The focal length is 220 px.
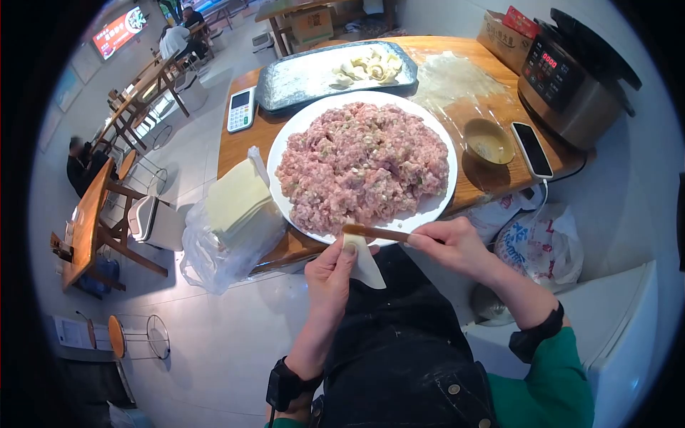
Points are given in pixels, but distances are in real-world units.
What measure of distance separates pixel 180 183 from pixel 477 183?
83.97 inches

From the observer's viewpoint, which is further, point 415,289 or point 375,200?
point 415,289

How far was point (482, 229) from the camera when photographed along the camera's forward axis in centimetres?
84.3

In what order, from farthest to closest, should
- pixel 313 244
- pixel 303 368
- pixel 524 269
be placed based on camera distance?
1. pixel 524 269
2. pixel 313 244
3. pixel 303 368

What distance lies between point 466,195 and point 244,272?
1.400 feet

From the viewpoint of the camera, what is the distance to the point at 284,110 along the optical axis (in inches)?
17.75

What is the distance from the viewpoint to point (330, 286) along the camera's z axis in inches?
9.76

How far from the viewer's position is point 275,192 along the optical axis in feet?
1.196

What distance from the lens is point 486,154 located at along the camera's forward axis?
384mm

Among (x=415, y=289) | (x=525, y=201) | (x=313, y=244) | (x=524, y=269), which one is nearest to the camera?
(x=313, y=244)

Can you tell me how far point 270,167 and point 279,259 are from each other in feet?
0.577

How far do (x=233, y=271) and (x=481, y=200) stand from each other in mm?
474

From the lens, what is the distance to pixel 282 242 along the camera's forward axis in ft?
1.200

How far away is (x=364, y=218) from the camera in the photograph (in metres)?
0.341

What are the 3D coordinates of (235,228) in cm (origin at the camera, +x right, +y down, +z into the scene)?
(-18.0, 0.8, 27.9)

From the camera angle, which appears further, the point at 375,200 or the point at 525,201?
the point at 525,201

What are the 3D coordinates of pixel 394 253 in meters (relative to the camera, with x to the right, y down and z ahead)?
(0.075, 0.069, 0.482)

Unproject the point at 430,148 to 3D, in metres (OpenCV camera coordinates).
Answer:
(0.109, -0.117, 0.320)

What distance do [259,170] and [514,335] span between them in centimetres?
45.6

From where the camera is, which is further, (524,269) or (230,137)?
(524,269)

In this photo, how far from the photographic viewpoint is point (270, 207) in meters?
0.310

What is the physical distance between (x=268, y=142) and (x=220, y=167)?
13.5 cm

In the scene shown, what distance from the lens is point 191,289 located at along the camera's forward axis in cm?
105.1
